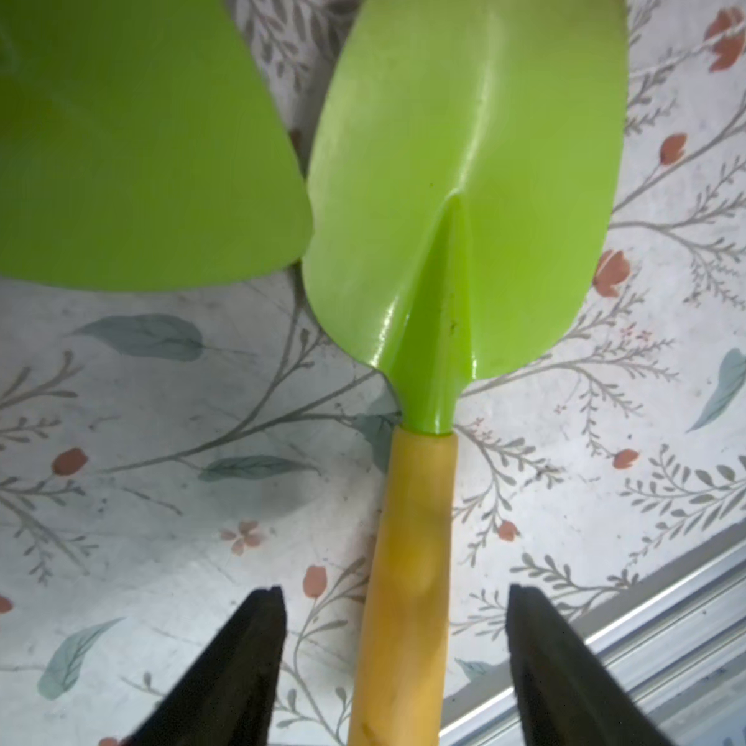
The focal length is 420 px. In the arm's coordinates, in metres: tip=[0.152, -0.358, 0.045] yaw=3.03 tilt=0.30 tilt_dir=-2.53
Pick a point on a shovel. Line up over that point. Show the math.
Shovel: at (445, 271)
Where the gripper would land: (368, 536)
Offset right in the picture ≈ 0.016 m
Offset up in the picture ≈ 0.069 m
Picture right, in the arm's axes = (cos(yaw), sin(yaw)) = (cos(3.03), sin(3.03)) = (-0.994, 0.111)
Picture up, in the arm's axes = (-sin(yaw), cos(yaw)) = (-0.111, -0.994)
Move = offset right × picture right + offset up × picture up = 0.016 × (-0.994, 0.111) + 0.069 × (-0.111, -0.994) = (-0.024, -0.067) m
New position = tip + move = (0.152, -0.358) + (-0.024, -0.067) = (0.128, -0.425) m
Distance to move = √((-0.024)² + (-0.067)²) = 0.071 m
Lined up before moving (within 0.02 m)? 0.071 ≥ 0.02, so no
